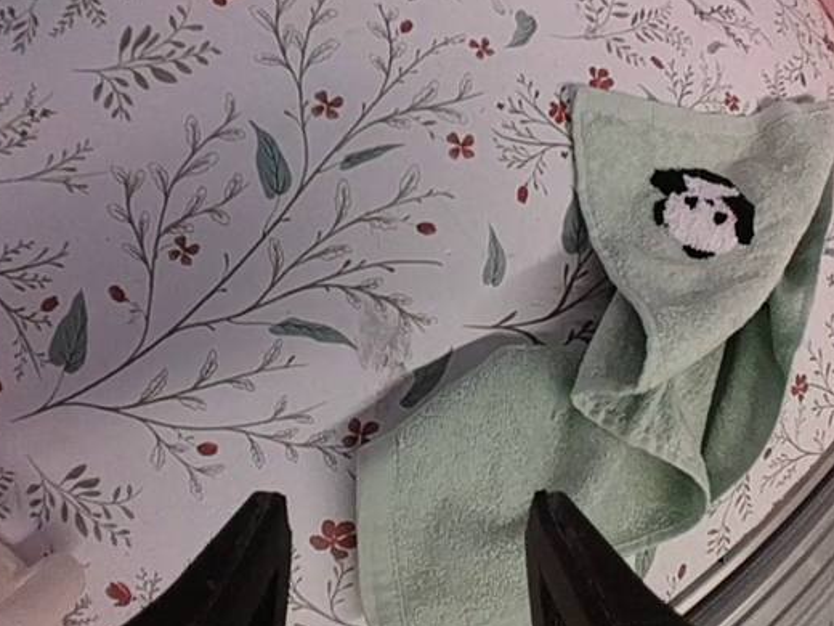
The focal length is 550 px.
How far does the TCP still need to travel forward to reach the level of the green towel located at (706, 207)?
0.165 m
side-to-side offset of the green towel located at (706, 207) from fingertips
Right by 0.147 m
